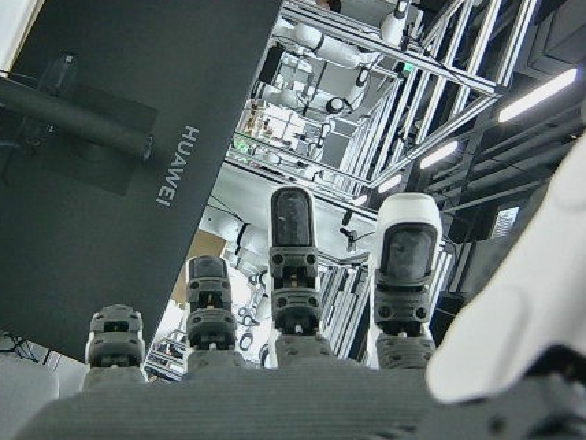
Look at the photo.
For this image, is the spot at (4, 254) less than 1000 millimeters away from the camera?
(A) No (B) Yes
(B)
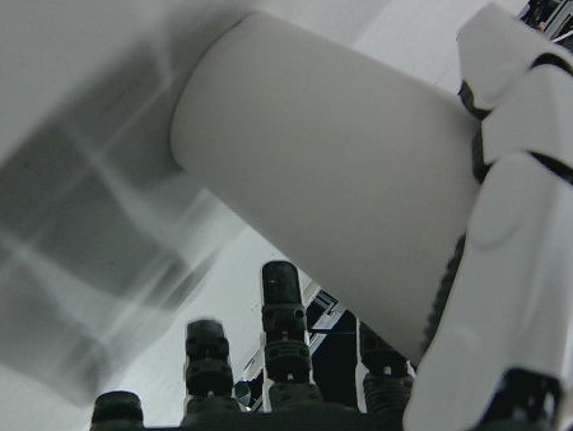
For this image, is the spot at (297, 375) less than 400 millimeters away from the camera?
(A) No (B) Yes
(B)
